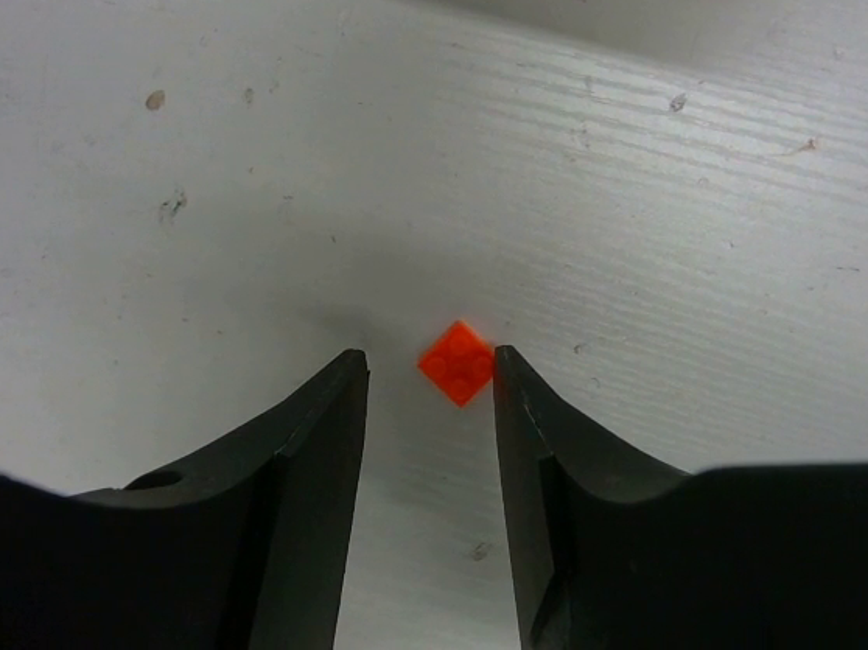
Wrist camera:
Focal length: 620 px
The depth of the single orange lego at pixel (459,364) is 15.5 cm.
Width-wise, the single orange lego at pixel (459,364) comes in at 1.7 cm.
